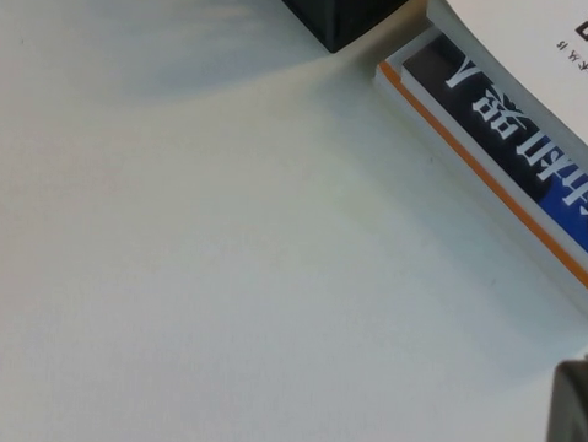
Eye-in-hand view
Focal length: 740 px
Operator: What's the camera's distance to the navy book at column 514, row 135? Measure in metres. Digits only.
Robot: 0.389
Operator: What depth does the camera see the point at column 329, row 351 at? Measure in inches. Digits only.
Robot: 15.7
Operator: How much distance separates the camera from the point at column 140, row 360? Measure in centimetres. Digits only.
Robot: 40.5
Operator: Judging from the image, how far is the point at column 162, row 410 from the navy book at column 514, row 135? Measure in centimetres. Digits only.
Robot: 23.6
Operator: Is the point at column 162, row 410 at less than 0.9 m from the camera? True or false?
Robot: true
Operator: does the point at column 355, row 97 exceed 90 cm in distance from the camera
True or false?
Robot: false
